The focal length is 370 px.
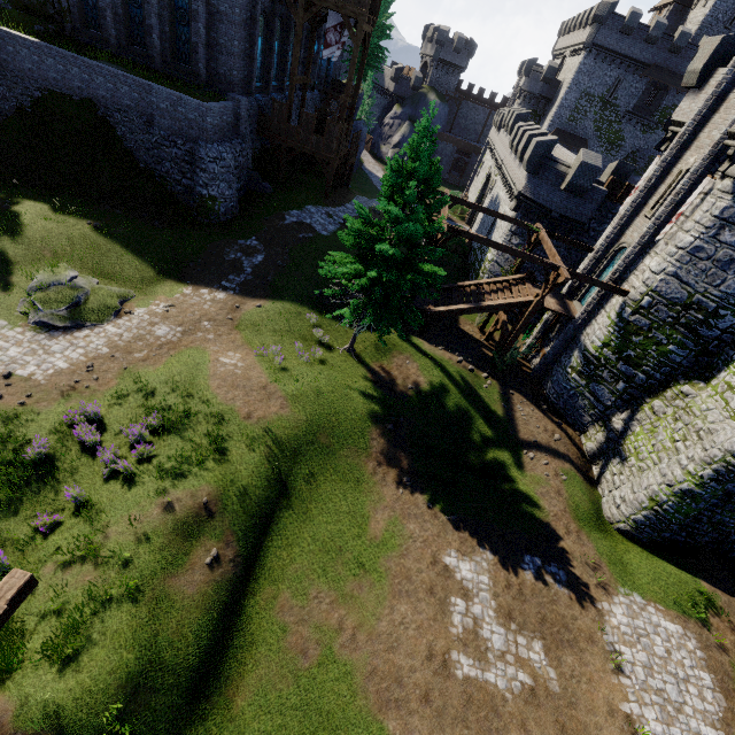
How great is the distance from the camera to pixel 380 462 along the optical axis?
15.6 m

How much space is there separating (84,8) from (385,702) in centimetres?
3892

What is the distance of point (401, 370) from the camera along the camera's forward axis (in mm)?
19641

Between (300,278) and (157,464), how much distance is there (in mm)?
13486

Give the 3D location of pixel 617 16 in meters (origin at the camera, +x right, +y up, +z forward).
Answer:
(28.21, 39.62, 41.50)

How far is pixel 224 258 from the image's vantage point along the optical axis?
22156 mm

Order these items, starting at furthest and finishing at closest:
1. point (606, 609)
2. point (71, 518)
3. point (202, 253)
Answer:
point (202, 253) → point (606, 609) → point (71, 518)

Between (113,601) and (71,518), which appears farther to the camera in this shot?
(71,518)

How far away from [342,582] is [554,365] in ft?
56.7

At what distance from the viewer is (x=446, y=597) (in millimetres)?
12305

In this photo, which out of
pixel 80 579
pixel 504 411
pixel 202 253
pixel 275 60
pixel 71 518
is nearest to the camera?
pixel 80 579

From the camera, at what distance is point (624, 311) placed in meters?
17.8

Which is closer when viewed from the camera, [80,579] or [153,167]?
[80,579]

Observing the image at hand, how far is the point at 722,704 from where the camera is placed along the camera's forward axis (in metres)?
11.6

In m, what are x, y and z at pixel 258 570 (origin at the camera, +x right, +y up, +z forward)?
(-3.38, -6.31, 11.45)

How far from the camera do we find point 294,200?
2672cm

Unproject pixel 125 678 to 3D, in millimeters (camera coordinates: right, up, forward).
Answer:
(-5237, -6729, 7961)

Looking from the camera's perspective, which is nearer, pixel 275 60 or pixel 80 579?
pixel 80 579

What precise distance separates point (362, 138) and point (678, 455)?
150 feet

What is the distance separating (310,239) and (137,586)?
20.7m

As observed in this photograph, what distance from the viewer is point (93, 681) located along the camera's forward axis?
771 centimetres

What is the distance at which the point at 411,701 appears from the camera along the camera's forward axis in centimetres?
1009

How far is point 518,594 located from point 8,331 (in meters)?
22.8
